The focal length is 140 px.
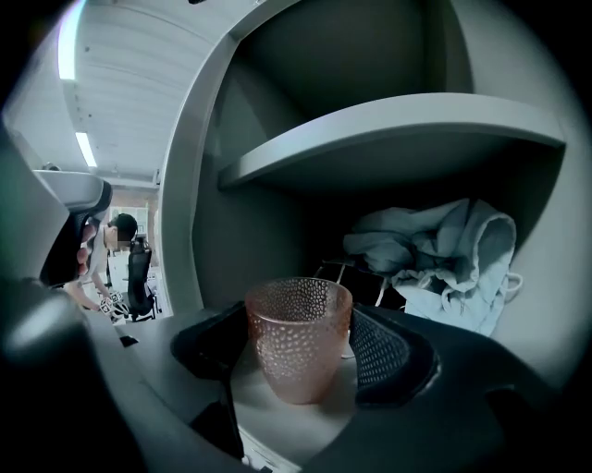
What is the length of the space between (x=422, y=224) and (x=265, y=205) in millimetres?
215

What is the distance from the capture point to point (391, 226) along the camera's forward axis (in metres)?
0.180

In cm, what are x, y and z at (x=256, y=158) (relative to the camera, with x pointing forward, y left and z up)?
(10.0, 3.1, 6.1)

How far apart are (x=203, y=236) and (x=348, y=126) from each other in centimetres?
14.2

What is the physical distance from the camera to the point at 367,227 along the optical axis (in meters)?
0.214

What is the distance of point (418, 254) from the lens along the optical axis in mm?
168

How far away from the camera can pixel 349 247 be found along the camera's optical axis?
9.00 inches

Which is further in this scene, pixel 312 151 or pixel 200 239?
pixel 200 239

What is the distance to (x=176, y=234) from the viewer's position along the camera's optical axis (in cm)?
7.8

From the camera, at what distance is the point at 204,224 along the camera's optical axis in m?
0.120

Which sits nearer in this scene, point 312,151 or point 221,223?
point 312,151

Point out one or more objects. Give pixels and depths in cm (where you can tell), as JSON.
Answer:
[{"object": "pink cup", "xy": [299, 346], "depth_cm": 6.0}, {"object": "cabinet", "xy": [200, 186]}, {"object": "crumpled cloth", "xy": [445, 249]}]

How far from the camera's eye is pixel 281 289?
10.2 cm

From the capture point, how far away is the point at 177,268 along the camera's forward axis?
78 millimetres

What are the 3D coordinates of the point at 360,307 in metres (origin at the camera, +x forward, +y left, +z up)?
(0.074, -0.038, -0.042)

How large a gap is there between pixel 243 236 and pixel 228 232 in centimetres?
2.0

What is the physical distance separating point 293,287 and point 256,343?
0.155ft

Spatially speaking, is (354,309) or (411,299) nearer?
(354,309)
